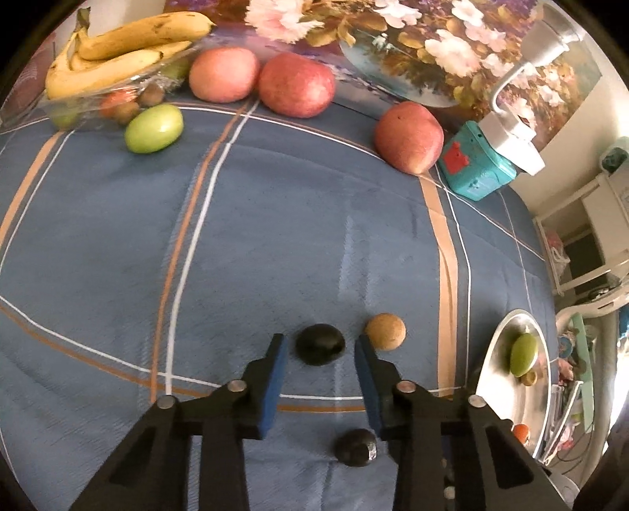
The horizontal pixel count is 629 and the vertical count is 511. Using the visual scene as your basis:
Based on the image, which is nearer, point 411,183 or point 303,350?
point 303,350

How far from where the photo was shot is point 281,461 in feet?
0.364

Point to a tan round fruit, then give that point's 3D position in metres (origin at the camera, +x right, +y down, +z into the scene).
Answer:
(386, 331), at (0.042, 0.034, 0.141)

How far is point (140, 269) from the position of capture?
118 mm

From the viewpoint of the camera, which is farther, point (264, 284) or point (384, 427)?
point (264, 284)

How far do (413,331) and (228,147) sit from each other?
0.203 meters

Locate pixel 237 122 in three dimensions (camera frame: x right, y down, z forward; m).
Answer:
(-0.072, -0.137, 0.176)

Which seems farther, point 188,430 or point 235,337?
point 235,337

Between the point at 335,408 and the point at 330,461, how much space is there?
1.50 inches

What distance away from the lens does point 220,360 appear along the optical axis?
0.121 m

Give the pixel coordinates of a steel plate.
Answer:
(497,354)

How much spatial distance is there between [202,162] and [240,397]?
0.161 metres

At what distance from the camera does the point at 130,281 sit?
114mm

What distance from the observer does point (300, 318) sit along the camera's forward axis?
14.4 cm

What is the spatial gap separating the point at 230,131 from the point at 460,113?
0.289m

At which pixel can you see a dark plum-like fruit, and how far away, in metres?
(320, 344), 0.124 metres

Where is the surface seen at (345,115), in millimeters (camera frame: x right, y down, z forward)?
(32, -188, 238)

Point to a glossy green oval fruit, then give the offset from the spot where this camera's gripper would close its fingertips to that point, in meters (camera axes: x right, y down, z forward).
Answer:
(154,128), offset (-0.120, -0.143, -0.008)

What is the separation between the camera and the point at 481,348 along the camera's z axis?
0.192 metres

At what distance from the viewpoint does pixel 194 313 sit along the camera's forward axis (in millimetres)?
124

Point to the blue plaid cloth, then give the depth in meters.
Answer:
(256, 236), 0.150 meters

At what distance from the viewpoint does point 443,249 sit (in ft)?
0.664
